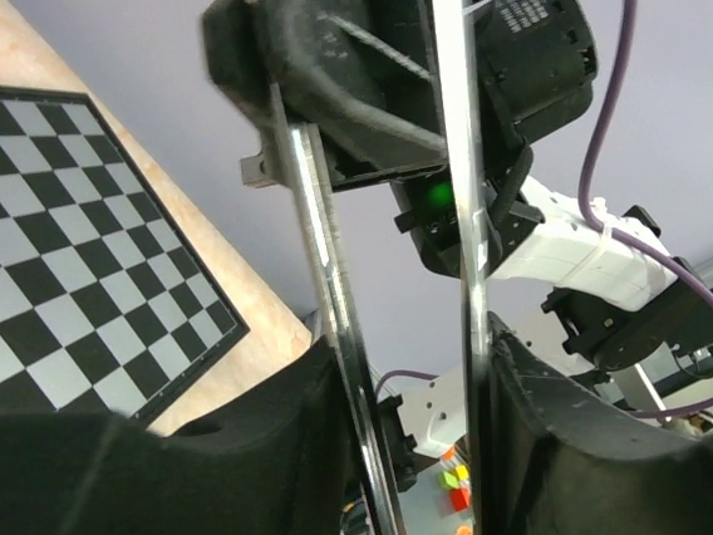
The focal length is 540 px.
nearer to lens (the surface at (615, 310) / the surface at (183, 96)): the surface at (615, 310)
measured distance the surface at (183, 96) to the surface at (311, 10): 68.0 centimeters
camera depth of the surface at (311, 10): 10.7 centimeters
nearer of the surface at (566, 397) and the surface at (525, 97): the surface at (566, 397)
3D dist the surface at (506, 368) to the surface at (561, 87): 18.9 centimeters
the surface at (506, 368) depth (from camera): 10.2 centimeters
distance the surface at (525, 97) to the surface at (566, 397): 19.4 centimeters
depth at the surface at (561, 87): 24.4 centimeters
